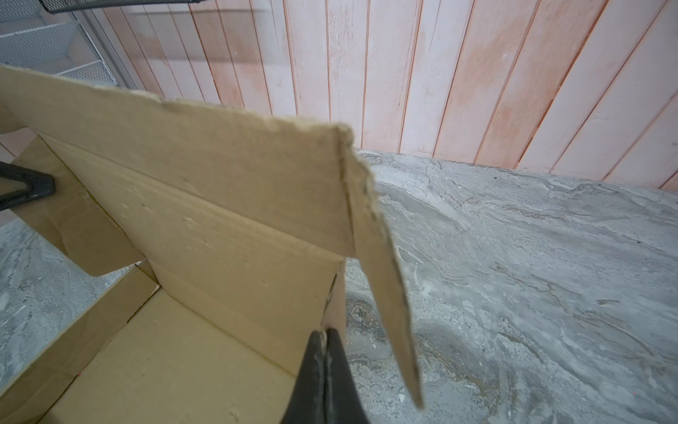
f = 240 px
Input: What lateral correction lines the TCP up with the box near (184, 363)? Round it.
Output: 15cm to the left
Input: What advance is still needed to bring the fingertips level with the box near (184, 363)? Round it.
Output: 10cm
